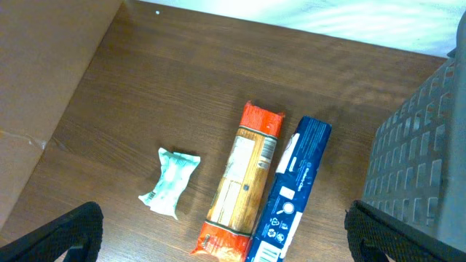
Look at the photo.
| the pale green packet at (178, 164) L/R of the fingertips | Left. |
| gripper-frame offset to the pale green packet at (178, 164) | 10.4 centimetres to the left, then 18.1 centimetres down, then 30.5 centimetres forward. |
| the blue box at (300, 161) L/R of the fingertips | Right. |
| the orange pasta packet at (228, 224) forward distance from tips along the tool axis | 22.4 centimetres. |
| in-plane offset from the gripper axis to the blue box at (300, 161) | 11.0 centimetres to the right, then 14.3 centimetres down. |
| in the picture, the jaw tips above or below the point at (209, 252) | Above. |
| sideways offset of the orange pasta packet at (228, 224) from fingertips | 0.8 centimetres to the left. |
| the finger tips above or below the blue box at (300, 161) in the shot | Below. |
